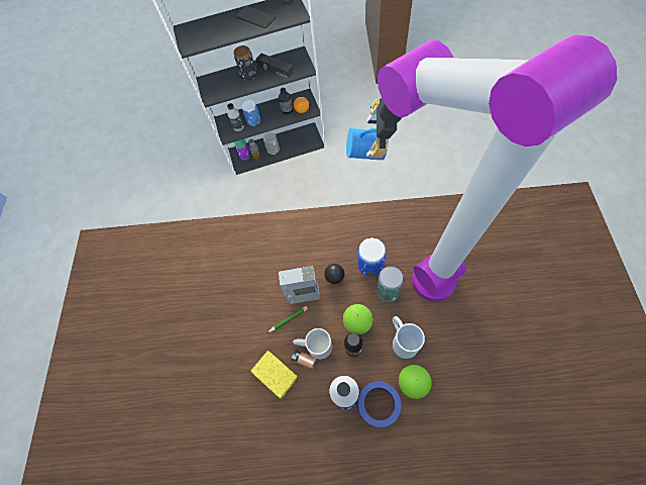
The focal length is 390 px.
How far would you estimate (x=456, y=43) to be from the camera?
2.52 metres

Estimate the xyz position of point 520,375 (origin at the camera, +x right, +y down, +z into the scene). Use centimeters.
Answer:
(51.4, 34.6, 100.9)

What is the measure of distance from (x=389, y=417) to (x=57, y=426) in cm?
88.3

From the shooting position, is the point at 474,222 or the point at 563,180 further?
the point at 563,180

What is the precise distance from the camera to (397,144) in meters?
2.21

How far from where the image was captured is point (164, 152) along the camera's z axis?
2.32m

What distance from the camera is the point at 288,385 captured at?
1.01 metres

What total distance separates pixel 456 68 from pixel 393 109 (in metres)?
0.16

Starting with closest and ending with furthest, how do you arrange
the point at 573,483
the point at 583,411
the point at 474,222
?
the point at 474,222 < the point at 573,483 < the point at 583,411

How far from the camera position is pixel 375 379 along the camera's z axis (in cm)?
103.1

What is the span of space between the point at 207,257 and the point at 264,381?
1.426ft

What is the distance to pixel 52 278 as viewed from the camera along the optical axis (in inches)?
79.06

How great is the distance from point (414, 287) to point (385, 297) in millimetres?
99

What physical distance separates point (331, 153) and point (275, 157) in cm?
32.5

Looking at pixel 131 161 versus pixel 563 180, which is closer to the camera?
pixel 563 180

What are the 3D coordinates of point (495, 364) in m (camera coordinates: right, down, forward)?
(0.455, 0.322, 1.025)

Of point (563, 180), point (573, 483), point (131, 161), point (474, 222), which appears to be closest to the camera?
point (474, 222)

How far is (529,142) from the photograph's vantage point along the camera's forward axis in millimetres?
478

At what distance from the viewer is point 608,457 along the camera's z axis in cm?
91.8

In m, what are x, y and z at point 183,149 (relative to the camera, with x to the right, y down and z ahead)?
(-0.836, -0.558, 2.316)

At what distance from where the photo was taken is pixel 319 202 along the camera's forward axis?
2.08m

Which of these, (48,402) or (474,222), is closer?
(474,222)

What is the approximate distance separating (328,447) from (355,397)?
0.18 metres
